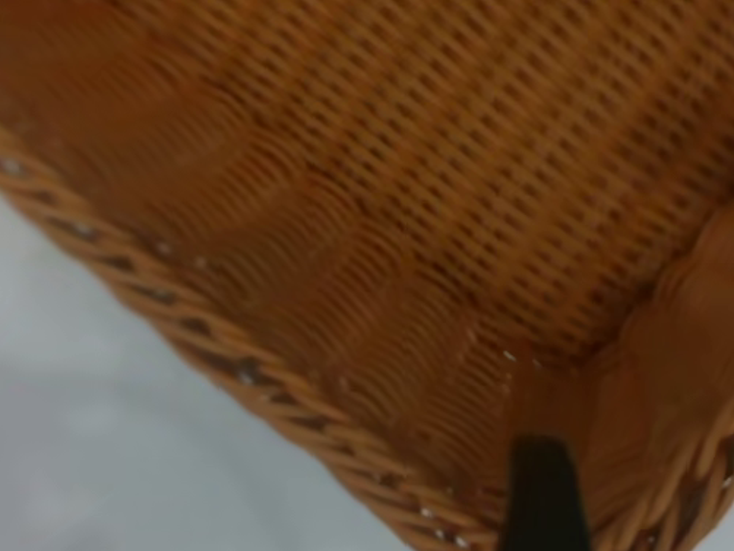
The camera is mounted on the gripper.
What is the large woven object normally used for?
It is normally used for holding or carrying things such as bread, fruit or small household items.
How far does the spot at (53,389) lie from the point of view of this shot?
13.1 inches.
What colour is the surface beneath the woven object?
Pale grey or whitish
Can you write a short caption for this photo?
A close-up view into an empty-looking brown wicker basket on a pale surface.
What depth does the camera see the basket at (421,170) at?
10.8 inches.
